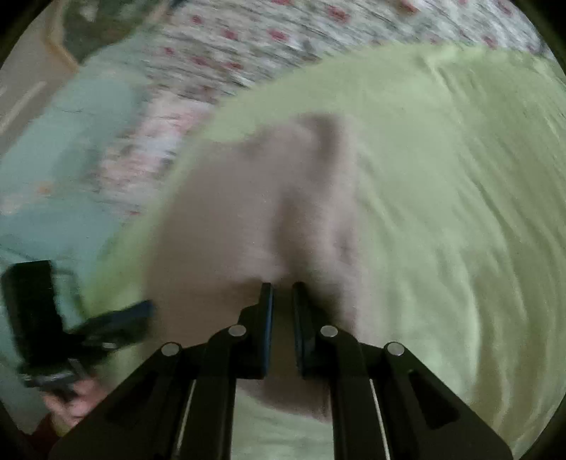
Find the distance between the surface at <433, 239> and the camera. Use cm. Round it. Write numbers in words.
thirteen centimetres
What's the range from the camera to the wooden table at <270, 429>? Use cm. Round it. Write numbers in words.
wooden table not found
